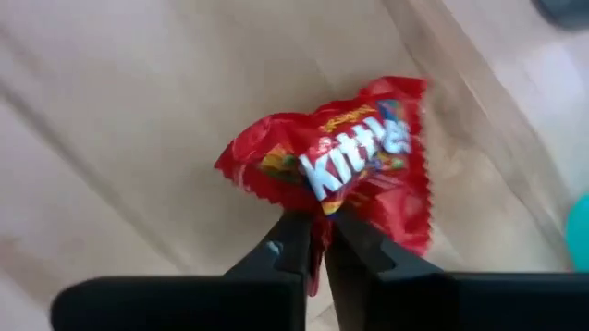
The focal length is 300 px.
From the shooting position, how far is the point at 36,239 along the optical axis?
106 mm

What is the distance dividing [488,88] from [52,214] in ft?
0.577

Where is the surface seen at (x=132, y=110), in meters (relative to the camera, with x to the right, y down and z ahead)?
(-0.057, -0.019, 0.105)

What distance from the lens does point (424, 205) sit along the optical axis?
105 millimetres

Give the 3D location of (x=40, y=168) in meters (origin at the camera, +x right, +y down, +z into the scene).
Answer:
(-0.089, 0.001, 0.103)

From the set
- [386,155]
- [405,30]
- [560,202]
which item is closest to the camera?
[386,155]

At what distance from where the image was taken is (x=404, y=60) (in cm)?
11.8

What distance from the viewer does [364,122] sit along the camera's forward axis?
0.305 feet

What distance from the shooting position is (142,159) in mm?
108

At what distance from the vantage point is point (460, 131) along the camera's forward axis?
126mm

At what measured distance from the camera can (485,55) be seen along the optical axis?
0.124 m

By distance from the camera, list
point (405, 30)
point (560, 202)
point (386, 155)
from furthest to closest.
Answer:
point (560, 202) > point (405, 30) > point (386, 155)

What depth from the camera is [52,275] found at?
10.8 centimetres

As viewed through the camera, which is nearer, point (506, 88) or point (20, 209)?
point (20, 209)

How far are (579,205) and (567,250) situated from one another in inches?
0.87

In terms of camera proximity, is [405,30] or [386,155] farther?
[405,30]

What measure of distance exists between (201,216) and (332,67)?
7.5cm

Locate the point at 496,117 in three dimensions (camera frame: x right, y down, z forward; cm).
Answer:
(8.6, -2.0, 12.8)

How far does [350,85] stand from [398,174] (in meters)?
0.040

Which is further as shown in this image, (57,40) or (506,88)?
(506,88)

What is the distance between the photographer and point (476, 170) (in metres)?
0.130

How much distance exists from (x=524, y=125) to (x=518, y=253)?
5.9cm

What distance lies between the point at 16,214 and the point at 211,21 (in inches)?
3.80
